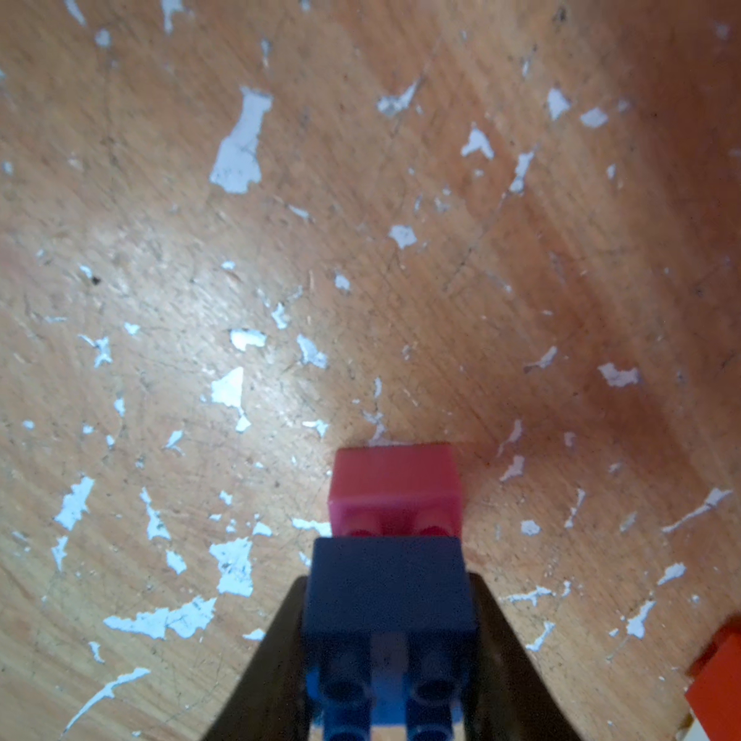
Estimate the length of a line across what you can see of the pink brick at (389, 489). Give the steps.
Real span ≈ 3.2 cm
Edges: (330, 489), (463, 490)
Apparent span = √((463 - 330)² + (490 - 489)²) = 133 px
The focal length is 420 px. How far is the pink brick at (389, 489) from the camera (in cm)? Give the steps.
Distance = focal length · real span / apparent span = 420 · 3.2 / 133 = 10.1 cm
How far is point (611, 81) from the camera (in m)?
0.084
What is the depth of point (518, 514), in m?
0.124
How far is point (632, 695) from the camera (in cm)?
15.7
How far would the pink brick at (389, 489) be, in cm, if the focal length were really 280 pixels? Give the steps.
Distance = focal length · real span / apparent span = 280 · 3.2 / 133 = 6.7 cm
